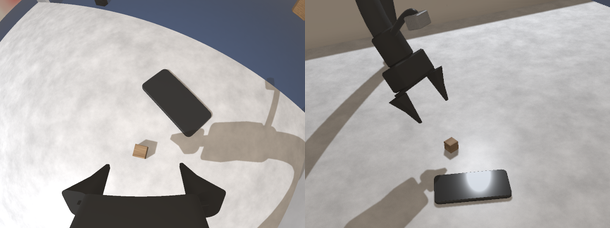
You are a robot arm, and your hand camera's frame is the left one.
Query: gripper-frame offset to the phone at (x=177, y=102)? Use m. No need to be exact.
Result: right 0.06, up 0.05, forward 0.14
Query: In gripper-forward terms, how far away is the block at (x=140, y=151) from the tips? Use m. No need to be exact. Digits only.
Result: 0.08
Query: Left or right: where is the block at (x=140, y=151) relative to the jaws?
Result: left
